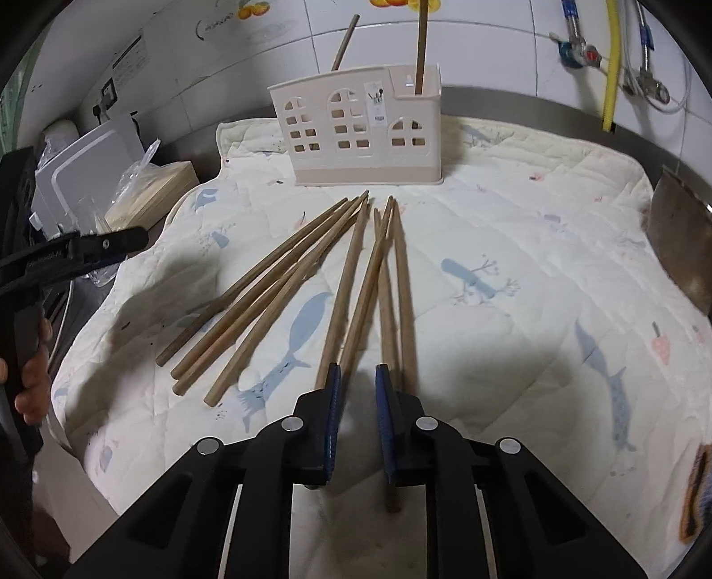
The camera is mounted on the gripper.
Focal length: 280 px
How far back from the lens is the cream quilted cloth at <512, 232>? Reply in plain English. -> Depth: 21.4 centimetres.
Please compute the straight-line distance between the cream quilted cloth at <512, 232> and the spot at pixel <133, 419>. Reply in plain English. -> The distance is about 34.5 centimetres.
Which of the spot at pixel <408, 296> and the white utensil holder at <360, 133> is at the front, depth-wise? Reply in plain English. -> Going with the spot at pixel <408, 296>.
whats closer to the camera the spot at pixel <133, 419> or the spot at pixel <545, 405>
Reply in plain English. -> the spot at pixel <545, 405>
